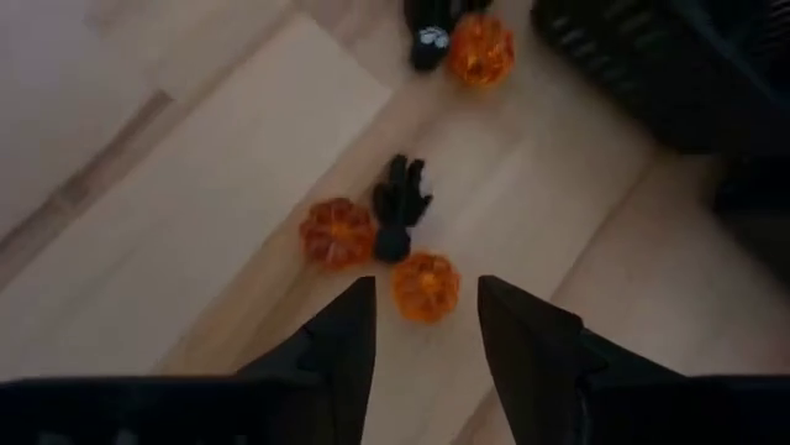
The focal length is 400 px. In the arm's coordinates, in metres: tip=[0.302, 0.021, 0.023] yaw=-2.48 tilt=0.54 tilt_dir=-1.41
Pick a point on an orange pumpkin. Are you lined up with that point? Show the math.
Orange pumpkin: at (426, 284)
Where the gripper would land: (410, 292)
Offset right in the image ≈ 0.005 m
Offset up in the image ≈ 0.002 m
Image right, in the arm's axes = (cos(yaw), sin(yaw)) = (cos(-2.48), sin(-2.48)) = (-0.789, -0.614)
Image up, in the arm's axes = (-sin(yaw), cos(yaw)) = (0.614, -0.789)
Move = offset right × image right + offset up × image up = 0.005 × (-0.789, -0.614) + 0.002 × (0.614, -0.789) = (-0.003, -0.005) m
New position = tip + move = (0.302, 0.021) + (-0.003, -0.005) = (0.299, 0.016) m
Length of the move = √((-0.003)² + (-0.005)²) = 0.006 m
Lined up (within 0.02 m)? 0.006 < 0.02, so yes
